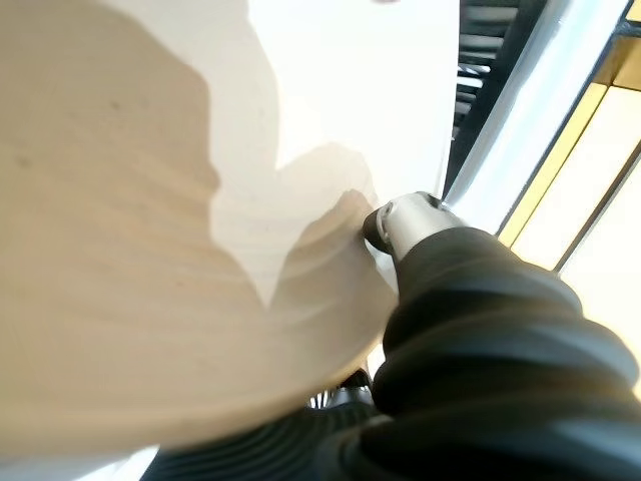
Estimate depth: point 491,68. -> Looks like 21.6 centimeters.
